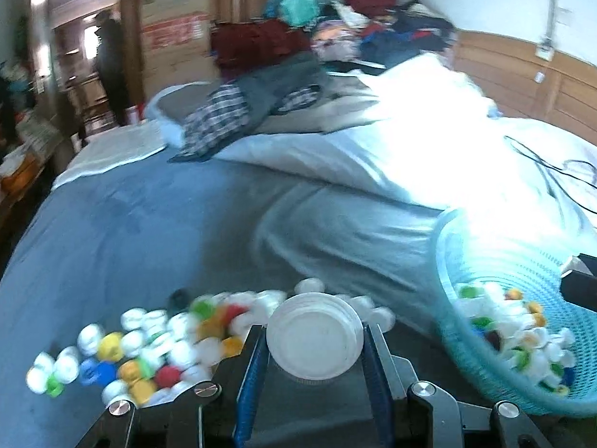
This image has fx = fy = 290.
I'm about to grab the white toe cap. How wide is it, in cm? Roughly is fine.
I can't tell, because I don't see any white toe cap.
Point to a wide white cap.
(314, 336)
